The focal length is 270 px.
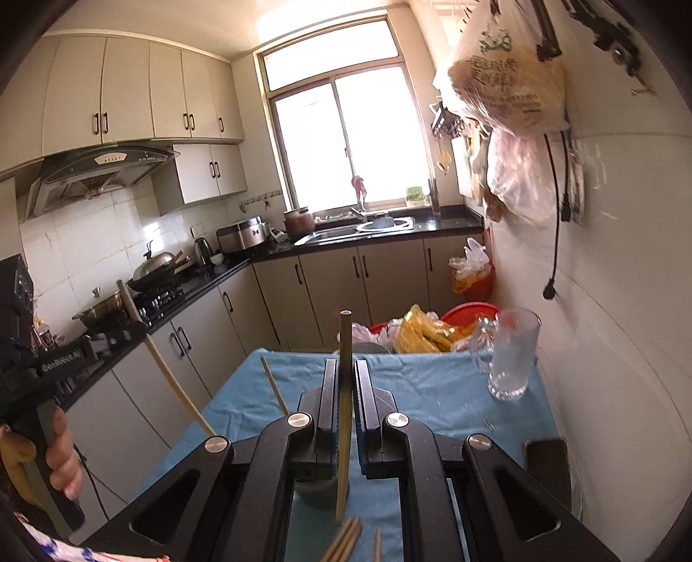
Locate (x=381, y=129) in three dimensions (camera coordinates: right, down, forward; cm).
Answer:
(29.5, -124.3, 164.9)

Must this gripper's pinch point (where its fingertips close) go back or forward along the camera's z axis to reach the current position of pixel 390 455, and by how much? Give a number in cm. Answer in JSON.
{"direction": "back", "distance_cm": 6.0}

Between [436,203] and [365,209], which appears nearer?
[436,203]

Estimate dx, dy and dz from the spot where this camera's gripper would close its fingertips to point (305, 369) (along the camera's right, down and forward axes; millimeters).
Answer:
(-85, 129, 470)

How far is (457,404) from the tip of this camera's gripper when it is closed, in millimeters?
381

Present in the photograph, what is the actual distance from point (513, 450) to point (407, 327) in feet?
1.938

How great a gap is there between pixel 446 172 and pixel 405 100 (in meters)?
0.650

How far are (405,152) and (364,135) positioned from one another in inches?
13.10

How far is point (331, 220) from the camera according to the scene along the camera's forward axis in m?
1.987

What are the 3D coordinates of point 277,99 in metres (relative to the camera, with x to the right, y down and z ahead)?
(-0.531, -1.651, 1.699)

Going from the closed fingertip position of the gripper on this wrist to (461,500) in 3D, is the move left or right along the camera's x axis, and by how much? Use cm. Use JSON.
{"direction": "right", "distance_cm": 3.4}

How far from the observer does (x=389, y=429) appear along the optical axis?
3.01 inches

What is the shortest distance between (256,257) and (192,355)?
0.782 metres

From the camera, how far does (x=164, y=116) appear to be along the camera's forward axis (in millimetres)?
1024

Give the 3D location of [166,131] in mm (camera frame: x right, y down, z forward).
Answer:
(-1026, -984, 1070)

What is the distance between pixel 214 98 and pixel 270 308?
1.697m

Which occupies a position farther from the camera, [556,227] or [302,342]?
[302,342]

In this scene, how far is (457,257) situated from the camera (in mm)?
1313

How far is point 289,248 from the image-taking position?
5.323 feet

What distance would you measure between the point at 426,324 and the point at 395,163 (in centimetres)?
139.3

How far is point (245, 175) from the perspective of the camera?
196.1 cm

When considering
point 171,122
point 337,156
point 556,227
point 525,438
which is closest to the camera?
point 525,438

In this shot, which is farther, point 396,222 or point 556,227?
point 396,222

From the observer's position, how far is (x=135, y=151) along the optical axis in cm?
83.9

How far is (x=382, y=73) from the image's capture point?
142.7 centimetres

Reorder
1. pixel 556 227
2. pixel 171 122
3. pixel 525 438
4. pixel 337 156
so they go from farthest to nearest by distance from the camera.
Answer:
1. pixel 337 156
2. pixel 171 122
3. pixel 556 227
4. pixel 525 438

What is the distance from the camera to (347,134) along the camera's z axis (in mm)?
1722
